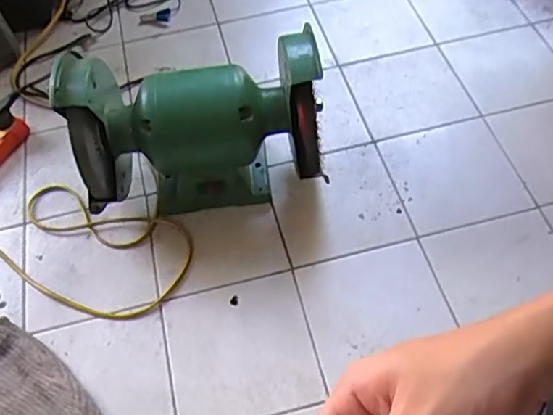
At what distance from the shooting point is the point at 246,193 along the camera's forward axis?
2.939 feet

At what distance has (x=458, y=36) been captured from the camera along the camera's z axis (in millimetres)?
1110

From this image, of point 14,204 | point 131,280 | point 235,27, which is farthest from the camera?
point 235,27

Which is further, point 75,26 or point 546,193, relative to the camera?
point 75,26

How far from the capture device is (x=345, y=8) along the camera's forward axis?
1.17 meters

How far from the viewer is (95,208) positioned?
0.84 metres

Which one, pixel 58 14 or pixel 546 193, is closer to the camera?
pixel 546 193

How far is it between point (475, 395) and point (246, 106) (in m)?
0.58

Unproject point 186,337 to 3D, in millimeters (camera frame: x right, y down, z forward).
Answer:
(-126, 182, 790)

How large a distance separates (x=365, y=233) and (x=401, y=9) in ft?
1.86

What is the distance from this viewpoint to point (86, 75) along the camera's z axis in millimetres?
770

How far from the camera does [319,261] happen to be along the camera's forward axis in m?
0.84

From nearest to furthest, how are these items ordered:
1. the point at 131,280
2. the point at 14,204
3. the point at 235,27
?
the point at 131,280, the point at 14,204, the point at 235,27

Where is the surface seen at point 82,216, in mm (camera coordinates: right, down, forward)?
(-315, 15, 920)

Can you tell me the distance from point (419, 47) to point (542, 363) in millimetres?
943

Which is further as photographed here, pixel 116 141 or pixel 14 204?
pixel 14 204

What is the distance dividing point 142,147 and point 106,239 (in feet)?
0.58

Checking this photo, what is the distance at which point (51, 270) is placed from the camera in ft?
2.87

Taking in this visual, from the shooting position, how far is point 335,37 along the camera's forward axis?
1117mm

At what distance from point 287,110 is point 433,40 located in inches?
17.90

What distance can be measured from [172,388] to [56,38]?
80.6 cm

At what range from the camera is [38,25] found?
1203mm

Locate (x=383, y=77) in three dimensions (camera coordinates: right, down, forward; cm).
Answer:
(20.0, -24.3, 105.4)
